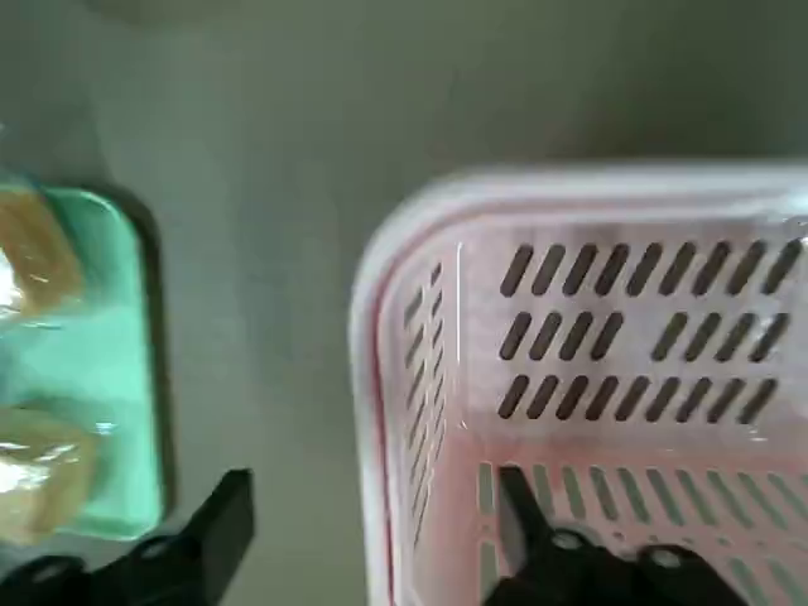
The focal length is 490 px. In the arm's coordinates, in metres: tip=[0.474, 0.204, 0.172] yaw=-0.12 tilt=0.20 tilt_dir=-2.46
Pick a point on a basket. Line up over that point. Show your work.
Basket: at (590, 328)
Where the gripper would land: (385, 455)
Gap right in the picture ≈ 0.098 m
Gap up in the picture ≈ 0.004 m
Picture right, in the arm's axes = (cos(yaw), sin(yaw)) = (cos(-0.12), sin(-0.12)) = (0.993, -0.120)
Picture up, in the arm's axes = (-sin(yaw), cos(yaw)) = (0.120, 0.993)
Move = gap right · picture right + gap up · picture up = 0.098 · (0.993, -0.120) + 0.004 · (0.120, 0.993) = (0.098, -0.008) m
Goal = tip + move = (0.474, 0.204) + (0.098, -0.008) = (0.572, 0.196) m
Distance to move = √(0.098² + (-0.008)²) = 0.098 m
Lined up before the move (within 0.02 m)? 0.098 ≥ 0.02, so no
